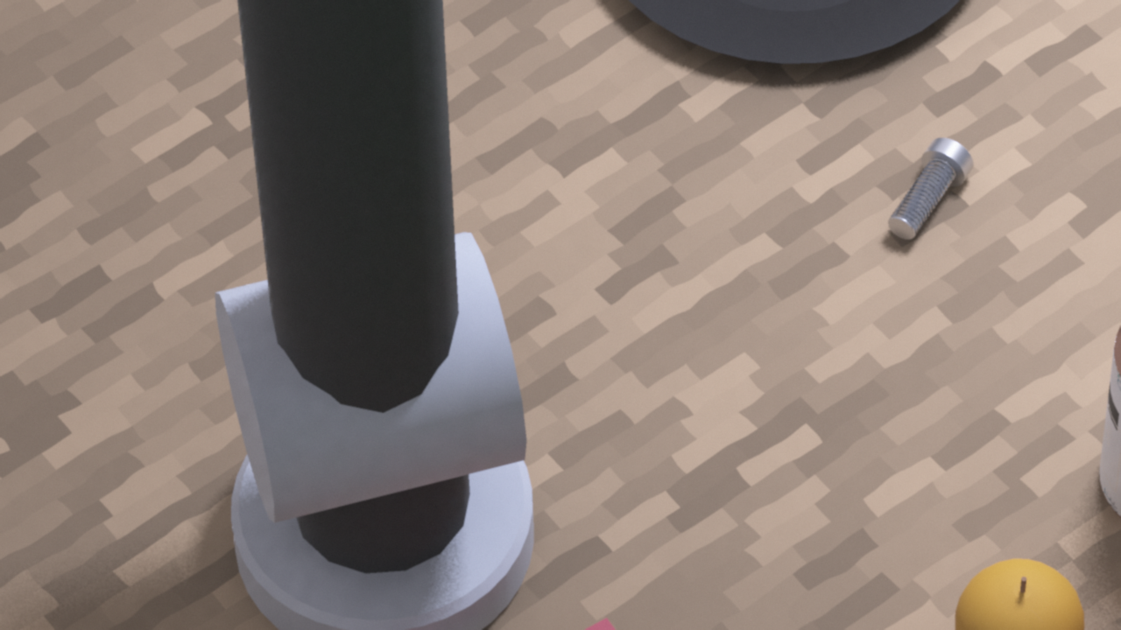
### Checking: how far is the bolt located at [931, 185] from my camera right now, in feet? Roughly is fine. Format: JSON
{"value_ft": 8}

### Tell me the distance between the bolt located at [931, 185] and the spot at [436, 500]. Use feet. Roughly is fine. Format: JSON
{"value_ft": 1}

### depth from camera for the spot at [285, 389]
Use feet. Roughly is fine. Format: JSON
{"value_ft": 7}

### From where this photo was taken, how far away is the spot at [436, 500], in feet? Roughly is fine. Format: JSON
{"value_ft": 7}

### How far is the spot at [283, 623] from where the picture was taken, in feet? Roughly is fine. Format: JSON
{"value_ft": 8}

